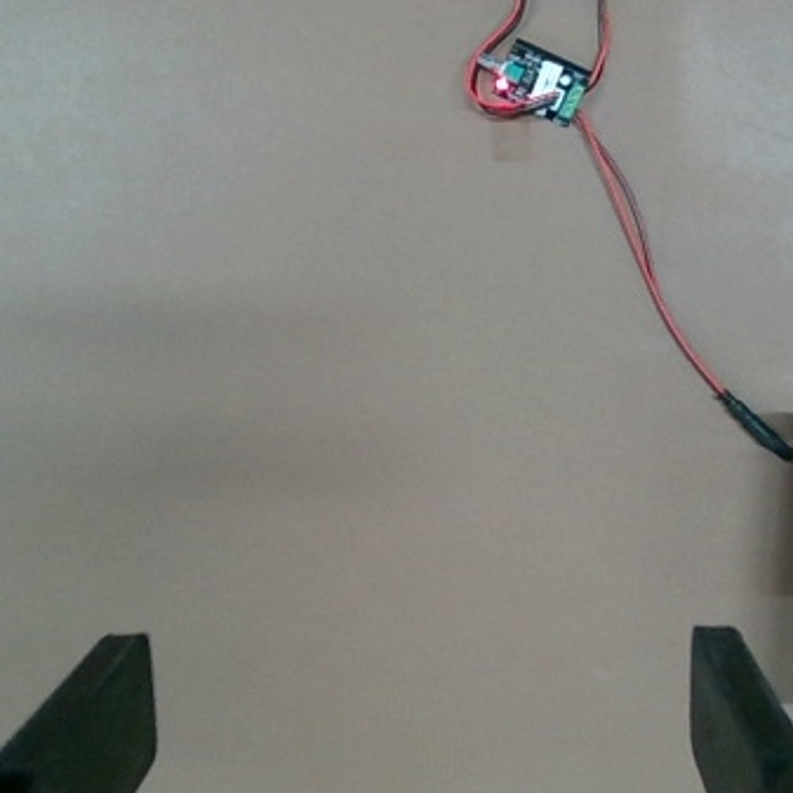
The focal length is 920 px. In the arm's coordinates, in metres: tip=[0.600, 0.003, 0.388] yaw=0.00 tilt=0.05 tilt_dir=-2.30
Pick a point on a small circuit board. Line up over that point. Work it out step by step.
Small circuit board: at (532, 74)
Going straight down, the gripper lands at: (490, 327)
Offset right in the picture: about 0.028 m
Offset up in the picture: about 0.149 m
Picture right, in the arm's axes = (cos(yaw), sin(yaw)) = (cos(0.00), sin(0.00)) = (1.000, 0.000)
Picture up, in the arm's axes = (-sin(yaw), cos(yaw)) = (0.000, 1.000)
Move = offset right * picture right + offset up * picture up = 0.028 * (1.000, 0.000) + 0.149 * (0.000, 1.000) = (0.028, 0.149) m
New position = tip + move = (0.600, 0.003) + (0.028, 0.149) = (0.628, 0.152) m
Distance to move = sqrt(0.028^2 + 0.149^2) = 0.152 m
Already lined up (within 0.02 m)? 0.152 >= 0.02, so no
